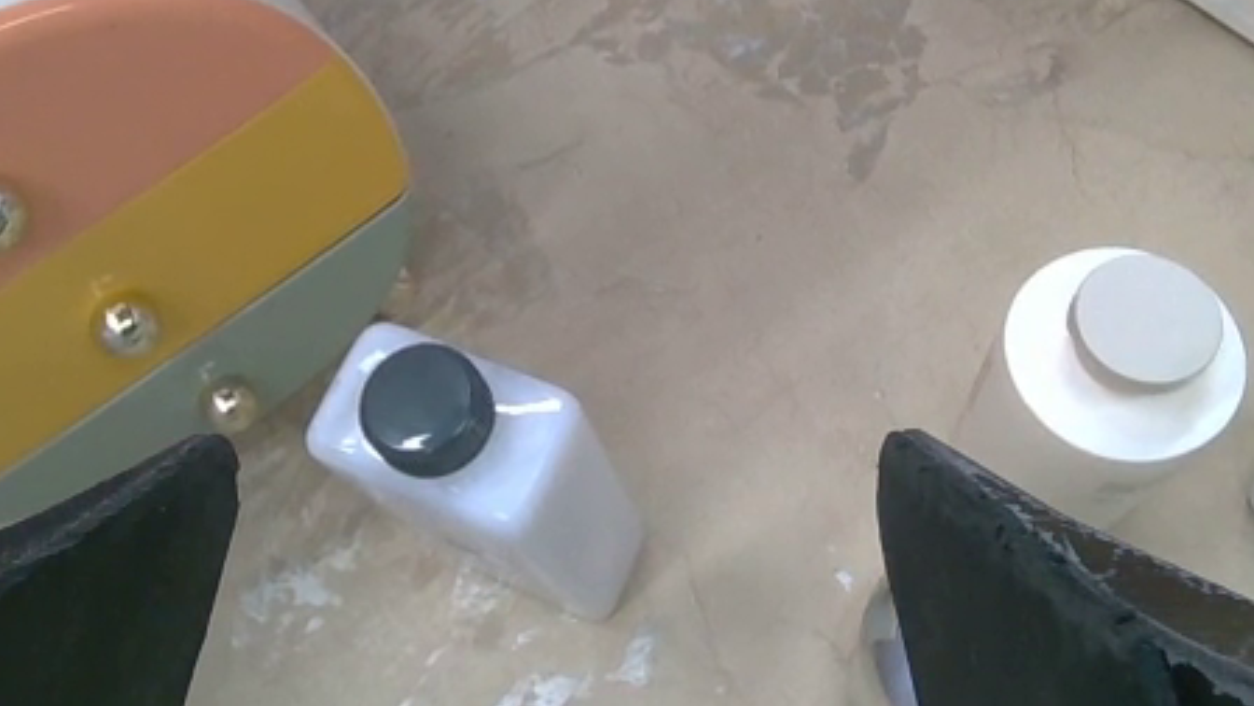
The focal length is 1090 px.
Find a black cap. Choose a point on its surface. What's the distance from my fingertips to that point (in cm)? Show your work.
Where the fingertips would meet: at (552, 462), depth ~ 14.8 cm
Black cap: at (426, 396), depth ~ 29.5 cm
Ahead = object depth - fingertip depth = 29.5 - 14.8 = 14.7 cm
Right of the fingertips ~ -4.2 cm
Down from the fingertips ~ 0.7 cm
Total distance = sqrt(ahead**2 + right**2 + down**2) = sqrt(14.7**2 + (-4.2)**2 + 0.7**2) = 15.3 cm
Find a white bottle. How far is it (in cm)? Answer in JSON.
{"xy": [471, 449], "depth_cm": 29.7}
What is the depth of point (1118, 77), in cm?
51.0
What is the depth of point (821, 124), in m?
0.523
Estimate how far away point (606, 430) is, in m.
0.474
